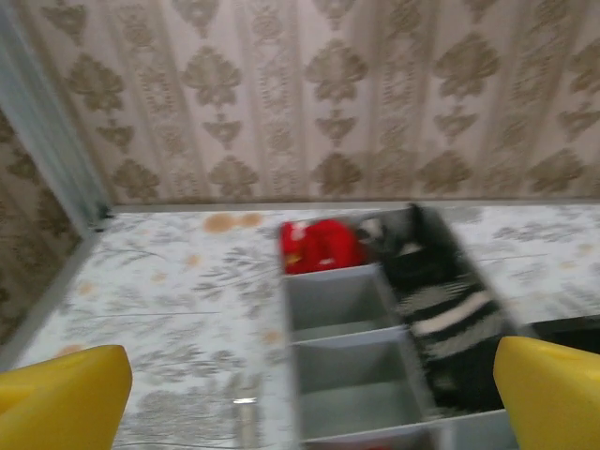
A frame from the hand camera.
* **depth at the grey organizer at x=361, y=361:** 10.5 inches.
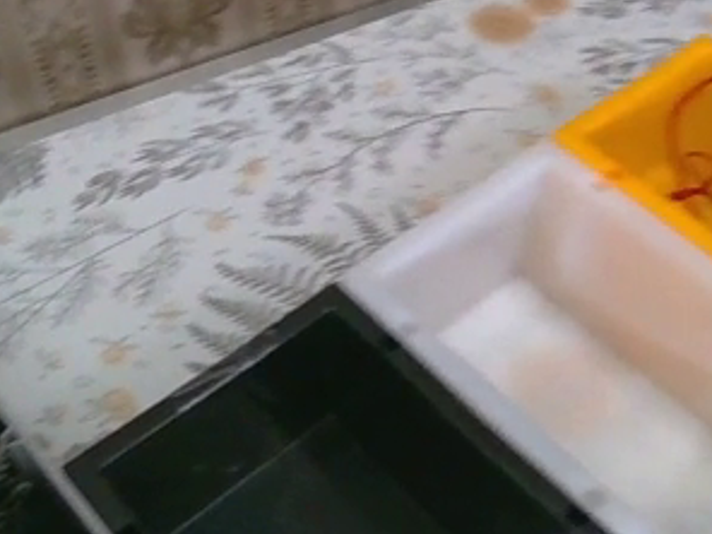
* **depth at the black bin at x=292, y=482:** 15.3 inches.
